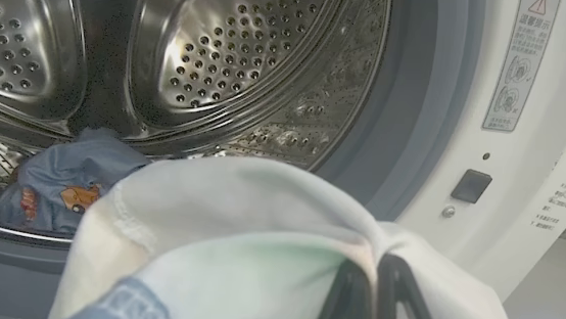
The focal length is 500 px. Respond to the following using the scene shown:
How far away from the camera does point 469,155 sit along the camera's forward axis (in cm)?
29.1

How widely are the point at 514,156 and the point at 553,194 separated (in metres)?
0.041

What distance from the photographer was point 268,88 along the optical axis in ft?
2.086

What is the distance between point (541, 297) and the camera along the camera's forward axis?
46.20 inches

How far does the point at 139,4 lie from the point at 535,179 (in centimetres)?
43.1

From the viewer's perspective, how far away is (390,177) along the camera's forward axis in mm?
284

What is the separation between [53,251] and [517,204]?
297 millimetres

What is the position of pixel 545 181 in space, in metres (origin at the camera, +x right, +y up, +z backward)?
(0.165, -0.014, -0.294)

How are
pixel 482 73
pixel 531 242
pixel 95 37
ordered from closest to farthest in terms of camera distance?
pixel 482 73, pixel 531 242, pixel 95 37

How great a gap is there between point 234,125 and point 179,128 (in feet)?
0.210

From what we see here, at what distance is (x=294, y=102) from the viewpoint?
0.626m

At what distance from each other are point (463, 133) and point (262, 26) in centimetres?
37.3

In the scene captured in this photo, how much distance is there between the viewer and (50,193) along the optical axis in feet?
1.256

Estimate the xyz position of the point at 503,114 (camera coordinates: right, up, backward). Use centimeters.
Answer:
(12.8, 2.7, -27.8)

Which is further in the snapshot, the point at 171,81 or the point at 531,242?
the point at 171,81

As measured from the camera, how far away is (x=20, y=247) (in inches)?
12.99

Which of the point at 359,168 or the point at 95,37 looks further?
the point at 95,37

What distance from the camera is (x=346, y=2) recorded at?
0.589 metres

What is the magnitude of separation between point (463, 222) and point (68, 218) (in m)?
0.271

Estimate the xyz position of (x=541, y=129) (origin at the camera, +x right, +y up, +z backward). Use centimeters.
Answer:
(15.8, 1.9, -28.7)

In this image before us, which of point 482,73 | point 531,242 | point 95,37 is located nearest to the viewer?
point 482,73

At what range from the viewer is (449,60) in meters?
0.246
